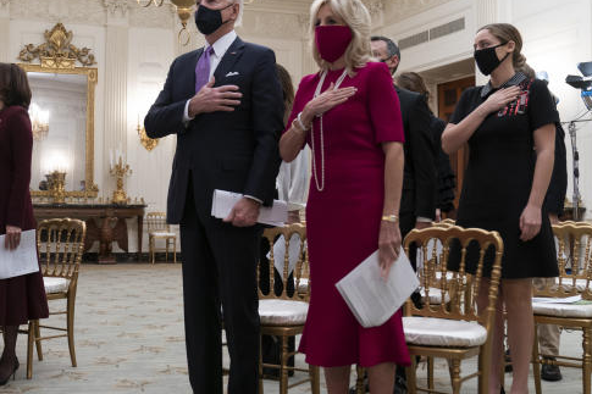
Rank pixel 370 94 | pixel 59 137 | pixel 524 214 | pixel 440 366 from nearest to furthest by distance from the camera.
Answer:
pixel 370 94 → pixel 524 214 → pixel 440 366 → pixel 59 137

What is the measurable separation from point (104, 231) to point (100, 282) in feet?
7.53

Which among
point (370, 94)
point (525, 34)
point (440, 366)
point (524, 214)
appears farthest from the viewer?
point (525, 34)

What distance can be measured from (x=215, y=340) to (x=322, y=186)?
0.75 meters

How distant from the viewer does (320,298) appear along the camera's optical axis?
94.6 inches

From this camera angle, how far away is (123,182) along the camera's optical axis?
1065 cm

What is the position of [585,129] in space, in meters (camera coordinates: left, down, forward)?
(-2.85, -0.69, 7.99)

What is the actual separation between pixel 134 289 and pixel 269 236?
4.35 metres

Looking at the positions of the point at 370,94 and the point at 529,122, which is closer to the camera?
the point at 370,94

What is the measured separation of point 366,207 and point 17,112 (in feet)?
6.35

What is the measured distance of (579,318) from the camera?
3237 mm

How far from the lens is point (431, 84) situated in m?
10.8

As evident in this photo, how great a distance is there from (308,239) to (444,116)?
8517 millimetres

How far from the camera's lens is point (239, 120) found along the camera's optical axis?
2.59m

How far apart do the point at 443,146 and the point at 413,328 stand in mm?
911

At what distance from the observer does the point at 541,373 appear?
3938mm

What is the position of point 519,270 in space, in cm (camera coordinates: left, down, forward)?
(-83, 27, 302)

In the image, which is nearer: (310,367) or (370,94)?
(370,94)

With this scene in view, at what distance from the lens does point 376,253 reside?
91.4 inches

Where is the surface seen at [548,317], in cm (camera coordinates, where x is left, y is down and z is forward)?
(-102, 49, 332)

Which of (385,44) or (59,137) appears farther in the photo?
(59,137)

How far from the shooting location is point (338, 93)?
2.31 m

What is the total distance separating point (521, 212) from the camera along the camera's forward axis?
3071 millimetres
